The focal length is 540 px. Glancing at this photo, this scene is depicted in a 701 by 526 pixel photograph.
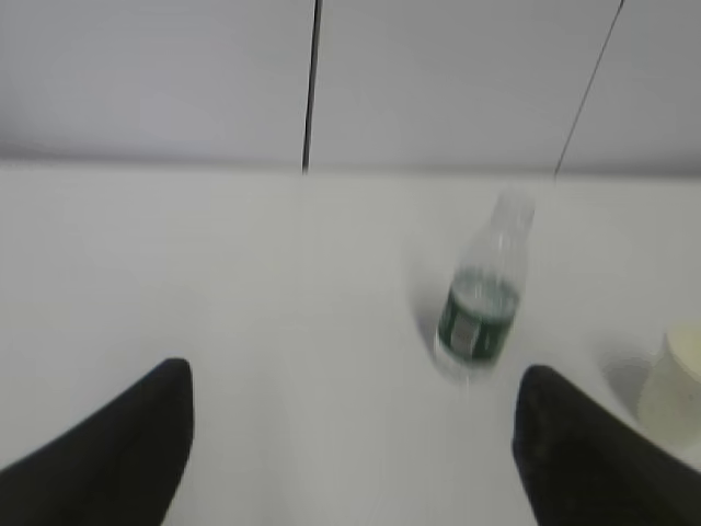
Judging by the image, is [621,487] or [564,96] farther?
[564,96]

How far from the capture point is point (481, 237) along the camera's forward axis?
0.420m

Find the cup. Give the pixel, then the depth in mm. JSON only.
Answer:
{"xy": [678, 384], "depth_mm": 404}

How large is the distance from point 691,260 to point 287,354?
509 mm

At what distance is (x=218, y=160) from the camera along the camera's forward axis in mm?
733

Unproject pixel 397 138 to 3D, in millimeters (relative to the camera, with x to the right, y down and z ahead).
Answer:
(64, -147, 741)

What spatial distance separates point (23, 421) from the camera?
16.05 inches

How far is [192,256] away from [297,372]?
0.621ft

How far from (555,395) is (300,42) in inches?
23.99

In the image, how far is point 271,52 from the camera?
64.5cm

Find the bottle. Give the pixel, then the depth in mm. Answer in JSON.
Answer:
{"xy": [482, 297], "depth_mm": 423}

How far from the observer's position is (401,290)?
1.855ft

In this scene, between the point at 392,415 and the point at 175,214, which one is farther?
the point at 175,214

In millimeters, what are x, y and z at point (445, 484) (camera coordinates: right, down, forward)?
(70, 177, 401)

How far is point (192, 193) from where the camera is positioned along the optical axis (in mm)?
669

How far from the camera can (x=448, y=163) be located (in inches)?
30.63

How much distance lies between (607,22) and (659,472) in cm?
72.2

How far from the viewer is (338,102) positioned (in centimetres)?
69.8
